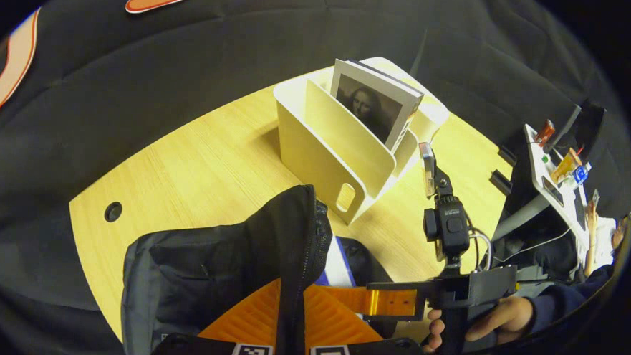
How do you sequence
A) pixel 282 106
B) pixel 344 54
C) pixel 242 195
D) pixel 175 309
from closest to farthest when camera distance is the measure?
pixel 175 309
pixel 282 106
pixel 242 195
pixel 344 54

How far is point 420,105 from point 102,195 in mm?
792

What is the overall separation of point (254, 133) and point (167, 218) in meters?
0.305

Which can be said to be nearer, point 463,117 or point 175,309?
point 175,309

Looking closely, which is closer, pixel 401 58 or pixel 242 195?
pixel 242 195

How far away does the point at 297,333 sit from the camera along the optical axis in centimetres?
7.8

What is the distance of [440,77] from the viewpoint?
78.1 centimetres

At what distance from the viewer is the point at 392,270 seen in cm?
37.0

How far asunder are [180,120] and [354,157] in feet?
1.478

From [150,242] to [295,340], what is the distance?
34.7 centimetres

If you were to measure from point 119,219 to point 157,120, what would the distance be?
28.5 cm

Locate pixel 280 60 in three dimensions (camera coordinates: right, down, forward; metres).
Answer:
(-0.090, -0.382, 0.574)

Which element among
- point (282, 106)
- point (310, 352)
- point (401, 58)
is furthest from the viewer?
point (401, 58)

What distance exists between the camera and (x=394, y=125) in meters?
0.364

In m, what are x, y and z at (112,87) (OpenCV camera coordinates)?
(-0.394, -0.221, 0.288)

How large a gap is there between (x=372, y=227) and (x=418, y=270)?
0.137 metres

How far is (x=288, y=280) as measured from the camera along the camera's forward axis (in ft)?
0.391

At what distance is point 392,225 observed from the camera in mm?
427

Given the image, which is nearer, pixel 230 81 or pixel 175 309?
pixel 175 309

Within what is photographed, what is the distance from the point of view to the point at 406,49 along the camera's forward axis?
81.5 centimetres

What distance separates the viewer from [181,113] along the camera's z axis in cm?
49.2

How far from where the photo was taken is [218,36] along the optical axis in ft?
1.248

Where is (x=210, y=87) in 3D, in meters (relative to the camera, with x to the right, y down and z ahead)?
(-0.258, -0.265, 0.497)
